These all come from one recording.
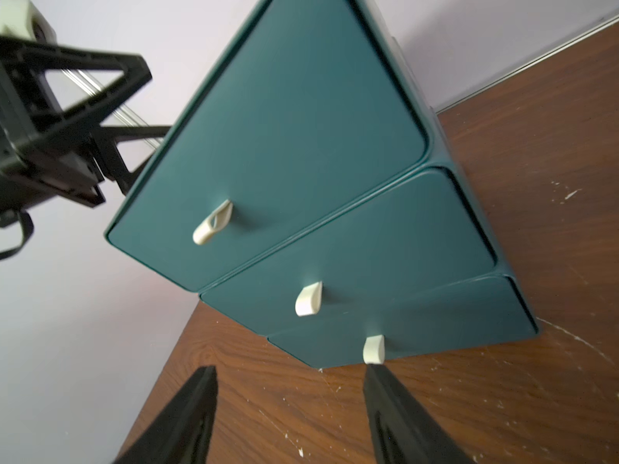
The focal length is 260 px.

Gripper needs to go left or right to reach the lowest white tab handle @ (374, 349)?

Right

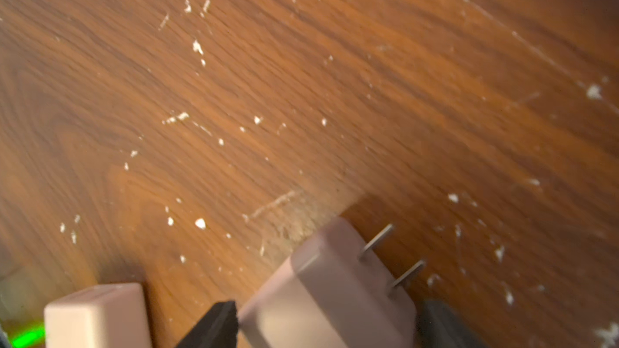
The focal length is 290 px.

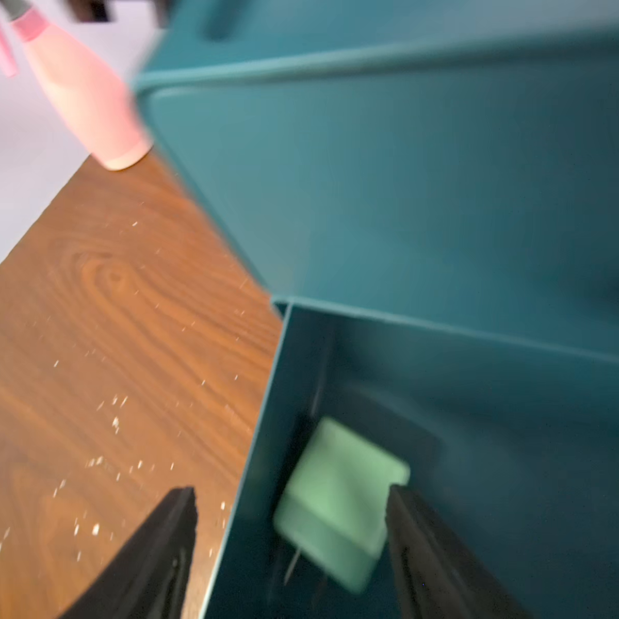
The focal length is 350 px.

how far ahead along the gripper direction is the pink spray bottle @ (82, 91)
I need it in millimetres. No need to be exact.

373 mm

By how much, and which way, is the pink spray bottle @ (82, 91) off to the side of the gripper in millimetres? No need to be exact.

Left: 214 mm

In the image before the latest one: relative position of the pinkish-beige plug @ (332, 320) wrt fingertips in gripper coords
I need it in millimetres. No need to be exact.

Right: 1 mm / up: 14 mm / back: 9 mm

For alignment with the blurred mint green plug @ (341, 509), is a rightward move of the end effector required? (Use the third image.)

Yep

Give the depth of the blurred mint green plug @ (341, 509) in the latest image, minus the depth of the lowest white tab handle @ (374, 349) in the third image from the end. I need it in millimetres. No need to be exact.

-57 mm

